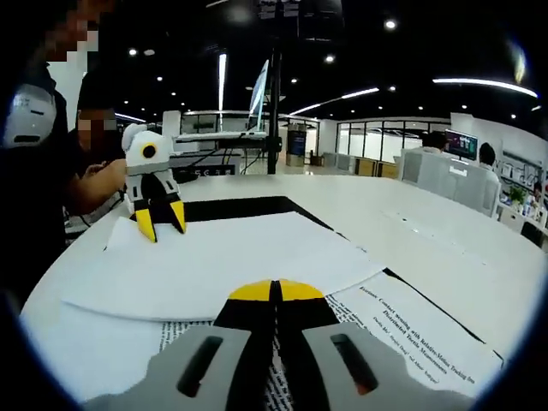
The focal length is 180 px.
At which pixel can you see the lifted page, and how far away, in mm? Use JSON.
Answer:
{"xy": [231, 257], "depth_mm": 177}

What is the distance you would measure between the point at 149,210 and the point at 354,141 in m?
5.947

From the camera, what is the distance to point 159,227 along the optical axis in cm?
22.3

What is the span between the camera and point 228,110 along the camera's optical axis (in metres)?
5.402

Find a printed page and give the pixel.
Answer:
(419, 330)

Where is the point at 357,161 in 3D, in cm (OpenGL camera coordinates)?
(268.7, 134.6, -534.0)

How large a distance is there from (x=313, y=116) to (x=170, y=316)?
231.52 inches

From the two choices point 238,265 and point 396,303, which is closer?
point 396,303

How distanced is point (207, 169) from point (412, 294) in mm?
1827

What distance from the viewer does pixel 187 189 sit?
17.45 inches

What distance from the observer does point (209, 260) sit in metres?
0.167

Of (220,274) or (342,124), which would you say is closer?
(220,274)

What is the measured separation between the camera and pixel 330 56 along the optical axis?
2474 millimetres

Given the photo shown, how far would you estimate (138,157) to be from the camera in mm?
211

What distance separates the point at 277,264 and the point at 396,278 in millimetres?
123

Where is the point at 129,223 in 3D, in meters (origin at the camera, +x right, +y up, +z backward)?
(-0.213, -0.031, -0.200)

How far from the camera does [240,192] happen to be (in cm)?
43.3

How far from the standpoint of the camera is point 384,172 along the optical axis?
4.799 m
